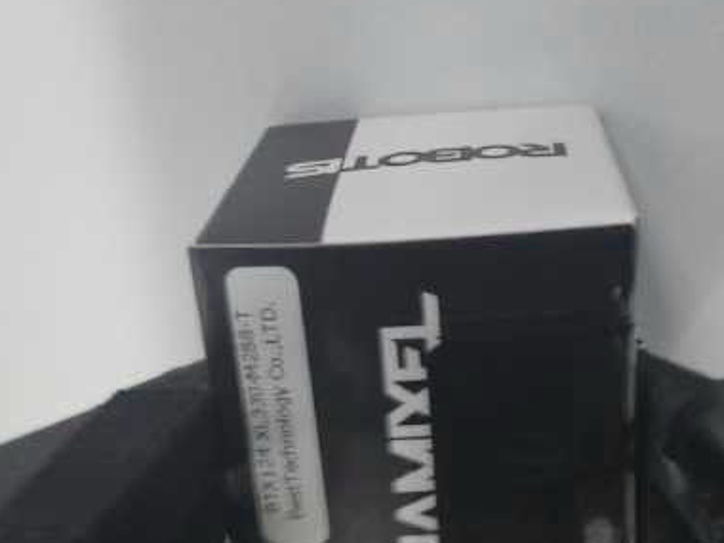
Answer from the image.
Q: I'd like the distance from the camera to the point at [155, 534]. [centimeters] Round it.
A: Its depth is about 11 cm.
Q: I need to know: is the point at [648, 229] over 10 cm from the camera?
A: yes
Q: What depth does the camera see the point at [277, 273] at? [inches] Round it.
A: 5 in or so.
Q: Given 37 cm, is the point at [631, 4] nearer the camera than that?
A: yes
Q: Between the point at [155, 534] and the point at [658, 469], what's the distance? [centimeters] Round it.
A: I get 5 cm.
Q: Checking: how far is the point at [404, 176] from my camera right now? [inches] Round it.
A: Around 6 in.
